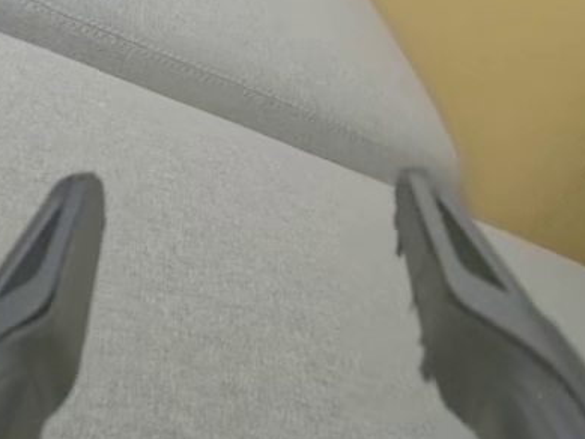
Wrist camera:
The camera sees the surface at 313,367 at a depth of 337 mm.
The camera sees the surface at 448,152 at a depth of 792 mm.
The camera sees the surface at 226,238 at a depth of 373 mm.
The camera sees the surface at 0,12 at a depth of 553 mm.
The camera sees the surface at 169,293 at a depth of 321 mm.
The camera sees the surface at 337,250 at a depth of 423 mm.
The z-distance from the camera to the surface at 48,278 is 84 mm.
